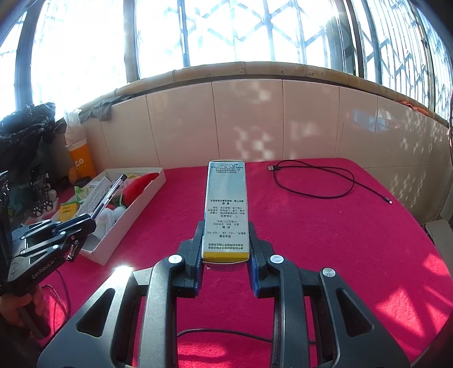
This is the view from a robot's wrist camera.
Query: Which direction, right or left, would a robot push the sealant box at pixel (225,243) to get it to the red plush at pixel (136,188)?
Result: Left.
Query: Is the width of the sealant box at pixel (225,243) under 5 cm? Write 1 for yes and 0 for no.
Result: 1
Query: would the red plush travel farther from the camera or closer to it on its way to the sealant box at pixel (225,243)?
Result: Closer.
